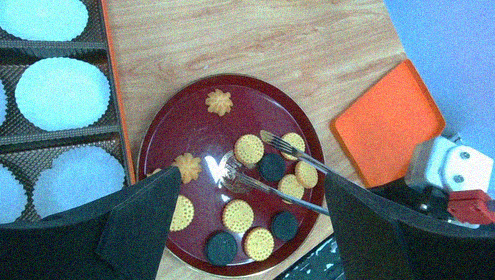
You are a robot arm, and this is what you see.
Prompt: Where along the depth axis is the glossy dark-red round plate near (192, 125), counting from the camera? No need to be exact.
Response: 38 cm

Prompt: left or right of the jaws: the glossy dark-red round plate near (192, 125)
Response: left

